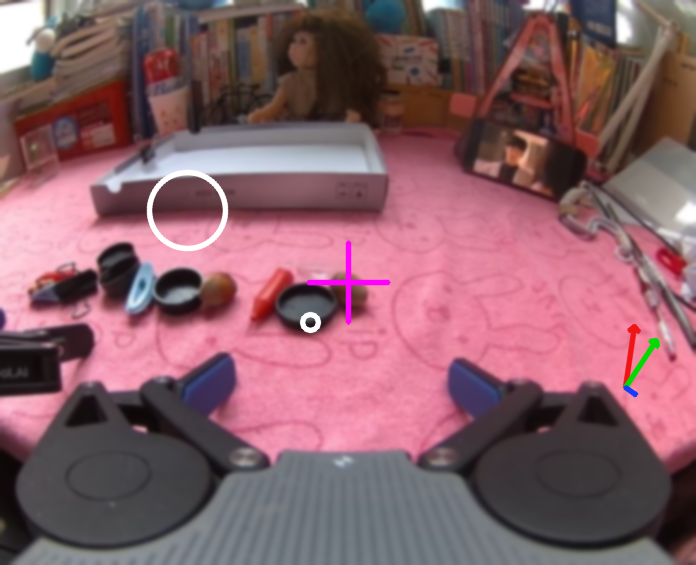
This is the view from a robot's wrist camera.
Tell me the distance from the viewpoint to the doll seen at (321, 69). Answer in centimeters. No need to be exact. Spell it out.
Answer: forty-three centimetres
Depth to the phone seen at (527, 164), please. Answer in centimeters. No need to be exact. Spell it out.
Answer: thirty-seven centimetres
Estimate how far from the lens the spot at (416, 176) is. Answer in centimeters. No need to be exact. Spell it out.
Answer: thirty-eight centimetres
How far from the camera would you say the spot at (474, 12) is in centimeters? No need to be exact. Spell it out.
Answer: forty-five centimetres
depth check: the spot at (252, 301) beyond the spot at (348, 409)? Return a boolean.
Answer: true
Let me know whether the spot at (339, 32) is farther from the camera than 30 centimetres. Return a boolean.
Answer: true
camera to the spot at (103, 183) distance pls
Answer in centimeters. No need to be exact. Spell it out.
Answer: twenty-eight centimetres
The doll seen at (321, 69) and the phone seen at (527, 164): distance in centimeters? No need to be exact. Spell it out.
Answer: thirty-two centimetres
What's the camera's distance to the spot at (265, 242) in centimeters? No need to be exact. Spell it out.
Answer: twenty-five centimetres
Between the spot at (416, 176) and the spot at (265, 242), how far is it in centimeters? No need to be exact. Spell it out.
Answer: twenty-two centimetres
